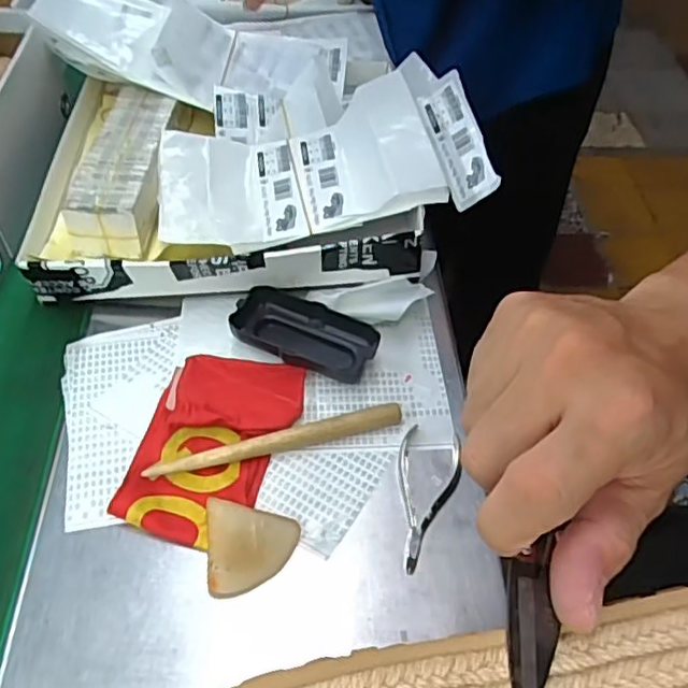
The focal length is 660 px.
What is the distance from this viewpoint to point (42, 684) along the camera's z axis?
0.361 meters

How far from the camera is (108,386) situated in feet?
1.594

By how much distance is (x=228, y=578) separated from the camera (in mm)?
396

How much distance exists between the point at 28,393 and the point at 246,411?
0.172 meters

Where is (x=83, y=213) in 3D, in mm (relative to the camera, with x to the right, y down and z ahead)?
(-203, -102, 512)

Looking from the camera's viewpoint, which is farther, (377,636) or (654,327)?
(377,636)

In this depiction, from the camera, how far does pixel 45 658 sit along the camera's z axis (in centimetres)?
37.0

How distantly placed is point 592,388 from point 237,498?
0.296 m

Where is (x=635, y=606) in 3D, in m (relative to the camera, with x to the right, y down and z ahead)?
(0.085, 0.077, 0.191)

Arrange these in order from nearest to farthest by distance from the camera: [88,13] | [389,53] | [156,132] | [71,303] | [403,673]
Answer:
[403,673] → [71,303] → [156,132] → [88,13] → [389,53]

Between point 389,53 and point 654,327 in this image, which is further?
point 389,53

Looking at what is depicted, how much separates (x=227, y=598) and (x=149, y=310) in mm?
256

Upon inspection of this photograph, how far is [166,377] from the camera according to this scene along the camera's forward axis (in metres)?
0.494

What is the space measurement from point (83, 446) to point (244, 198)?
0.248 meters

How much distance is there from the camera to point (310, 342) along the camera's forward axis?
51.8 centimetres

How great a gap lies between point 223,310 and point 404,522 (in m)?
0.227

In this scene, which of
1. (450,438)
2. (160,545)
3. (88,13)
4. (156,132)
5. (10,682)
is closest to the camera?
(10,682)

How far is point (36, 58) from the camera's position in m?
0.666

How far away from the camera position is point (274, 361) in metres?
0.507

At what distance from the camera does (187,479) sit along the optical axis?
0.439 metres

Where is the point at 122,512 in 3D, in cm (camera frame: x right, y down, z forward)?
(-14.2, 10.8, 42.0)

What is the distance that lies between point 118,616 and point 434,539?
0.648 feet

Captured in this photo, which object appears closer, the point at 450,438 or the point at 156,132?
the point at 450,438
